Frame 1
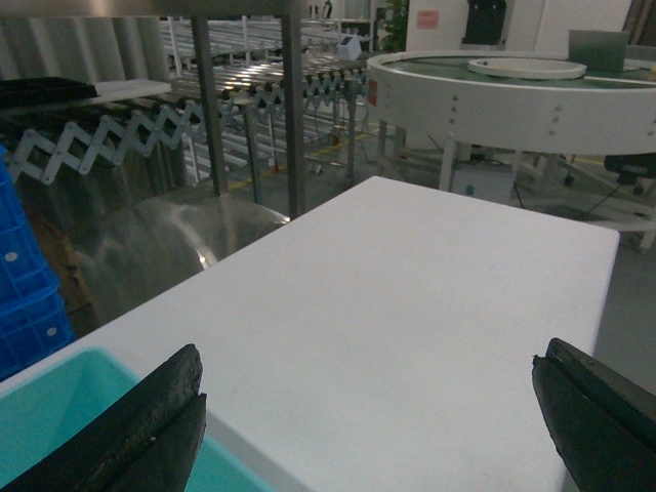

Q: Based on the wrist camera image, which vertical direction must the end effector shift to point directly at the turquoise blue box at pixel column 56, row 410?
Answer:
Down.
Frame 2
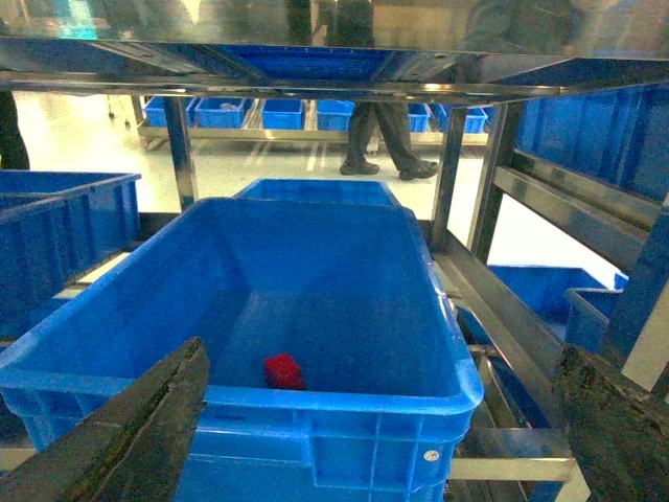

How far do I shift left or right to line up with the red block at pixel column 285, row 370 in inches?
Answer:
Left 3.0 inches.
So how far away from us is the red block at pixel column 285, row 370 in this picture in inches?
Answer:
19.2 inches.
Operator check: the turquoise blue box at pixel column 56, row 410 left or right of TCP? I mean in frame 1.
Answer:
Left.
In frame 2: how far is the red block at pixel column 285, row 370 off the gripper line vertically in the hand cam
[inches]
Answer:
Down 11.2 inches.
